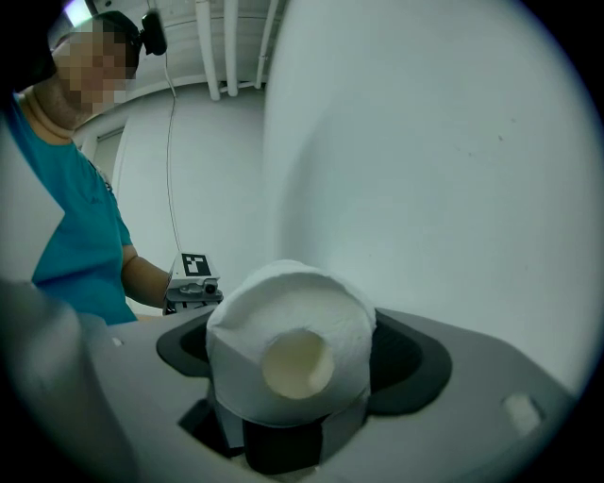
Measured from the camera, the spot at pixel column 193, row 234 is 97 cm away.
The spot at pixel column 332, row 296 is at a depth of 8 cm.
The distance from the camera to the spot at pixel column 224, row 282 comes out to 104 cm.
The spot at pixel column 386, row 179 appears at a camera distance of 8 cm.
The depth of the spot at pixel column 378, row 153 is 8 cm.
Looking at the spot at pixel column 383, row 290 and the spot at pixel column 232, row 186, the camera sits closer to the spot at pixel column 383, row 290.
